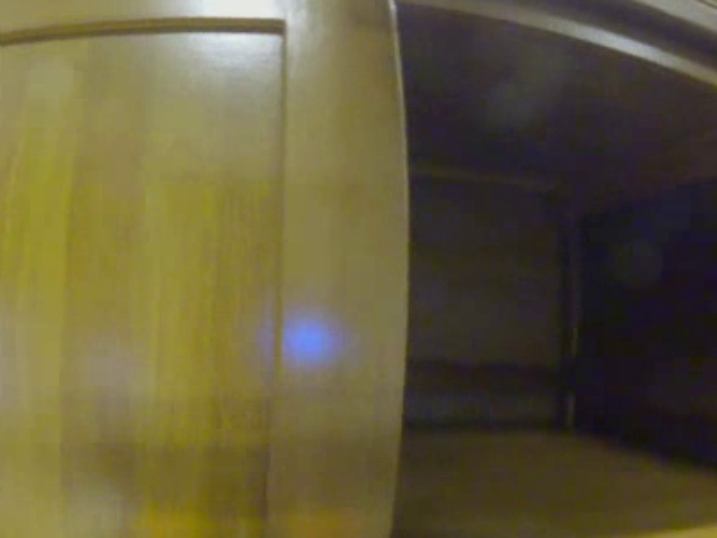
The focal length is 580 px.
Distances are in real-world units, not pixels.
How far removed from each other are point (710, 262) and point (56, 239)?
17.16 inches

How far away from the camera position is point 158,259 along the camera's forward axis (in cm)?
14.6

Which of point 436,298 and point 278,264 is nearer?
point 278,264

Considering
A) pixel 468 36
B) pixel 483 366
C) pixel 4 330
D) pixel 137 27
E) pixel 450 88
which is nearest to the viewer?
pixel 4 330

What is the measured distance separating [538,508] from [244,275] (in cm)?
21.0

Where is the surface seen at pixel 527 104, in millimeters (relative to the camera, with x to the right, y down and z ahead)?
(95, -103, 291)

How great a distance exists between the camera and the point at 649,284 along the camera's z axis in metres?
0.47

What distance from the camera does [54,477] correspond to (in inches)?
5.12

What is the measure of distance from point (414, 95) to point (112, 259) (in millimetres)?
206

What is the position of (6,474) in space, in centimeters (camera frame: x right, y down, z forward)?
(-9.7, 6.3, 12.6)

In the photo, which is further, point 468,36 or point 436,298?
point 436,298

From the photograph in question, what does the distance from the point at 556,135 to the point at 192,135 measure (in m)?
0.27

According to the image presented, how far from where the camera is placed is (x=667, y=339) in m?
0.44

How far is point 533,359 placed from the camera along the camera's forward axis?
1.931ft

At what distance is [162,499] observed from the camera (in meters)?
0.14

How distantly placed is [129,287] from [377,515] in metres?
0.10

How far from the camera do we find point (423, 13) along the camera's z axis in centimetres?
19.8

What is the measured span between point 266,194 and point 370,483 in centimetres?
9.7

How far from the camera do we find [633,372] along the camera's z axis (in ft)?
1.58

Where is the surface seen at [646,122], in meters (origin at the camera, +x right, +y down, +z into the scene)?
(0.167, -0.101, 0.288)

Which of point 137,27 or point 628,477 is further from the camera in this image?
point 628,477

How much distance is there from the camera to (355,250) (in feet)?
0.53

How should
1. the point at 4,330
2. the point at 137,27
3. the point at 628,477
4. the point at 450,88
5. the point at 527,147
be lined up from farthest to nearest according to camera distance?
the point at 527,147
the point at 628,477
the point at 450,88
the point at 137,27
the point at 4,330
